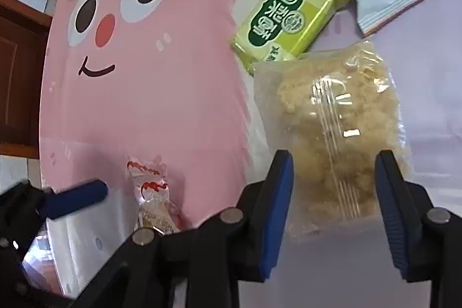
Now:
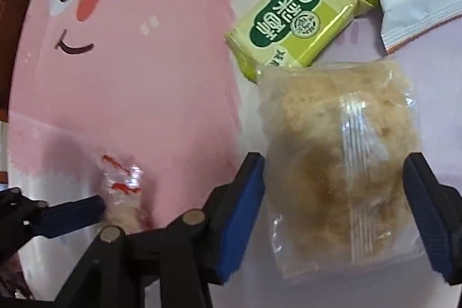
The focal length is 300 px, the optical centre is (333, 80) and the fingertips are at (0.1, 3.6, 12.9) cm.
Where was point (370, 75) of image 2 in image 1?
[348, 58]
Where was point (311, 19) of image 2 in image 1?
[297, 17]
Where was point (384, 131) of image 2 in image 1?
[365, 104]
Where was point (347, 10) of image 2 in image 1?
[327, 5]
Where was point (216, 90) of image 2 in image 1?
[226, 90]
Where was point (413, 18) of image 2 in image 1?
[384, 3]
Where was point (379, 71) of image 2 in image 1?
[355, 53]
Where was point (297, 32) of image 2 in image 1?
[287, 29]
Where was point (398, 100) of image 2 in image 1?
[374, 77]
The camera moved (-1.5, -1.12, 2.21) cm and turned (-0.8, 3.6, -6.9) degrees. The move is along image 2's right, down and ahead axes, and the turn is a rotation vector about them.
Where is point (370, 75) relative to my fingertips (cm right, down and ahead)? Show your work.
In image 1: (348, 58)
Lens distortion: small
Without the rotation = (348, 58) rotated by (0.8, -3.6, 6.9) degrees = (332, 55)
Parallax in x = 332 - 370 = -38 px
Pixels from centre = 332 - 333 = -1 px
Depth = (focal length * move right - pixels from centre * move ahead) / parallax = (300 * (-1.5) - (-1) * 2.21) / (-38) = (-450 - (-2.21)) / (-38) = -447.79 / (-38) = 11.8 cm
Right of the camera = (x - centre x) * depth / focal length = (370 - 333) * 11.8 / 300 = 1.5 cm
Down from the camera = (y - centre y) * depth / focal length = (75 - 80) * 11.8 / 300 = -0.2 cm
From the fingertips = (right, down, depth) - fingertips = (1.5, -0.2, 11.8) - (0.1, 3.6, 12.9) = (1.4, -3.8, -1.1) cm
Between the fingers? no
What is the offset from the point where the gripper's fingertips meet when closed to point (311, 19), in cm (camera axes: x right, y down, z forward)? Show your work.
In image 1: (297, 17)
Lens distortion: small
Without the rotation = (297, 17) rotated by (0.8, -3.6, 6.9) degrees = (286, 7)
Parallax in x = 286 - 311 = -25 px
Pixels from centre = 286 - 333 = -47 px
Depth = (focal length * move right - pixels from centre * move ahead) / parallax = (300 * (-1.5) - (-47) * 2.21) / (-25) = (-450 - (-103.87)) / (-25) = -346.13 / (-25) = 13.8 cm
Right of the camera = (x - centre x) * depth / focal length = (311 - 333) * 13.8 / 300 = -1.0 cm
Down from the camera = (y - centre y) * depth / focal length = (19 - 80) * 13.8 / 300 = -2.8 cm
From the fingertips = (right, down, depth) - fingertips = (-1.0, -2.8, 13.8) - (0.1, 3.6, 12.9) = (-1.1, -6.4, 0.9) cm
Between the fingers? no
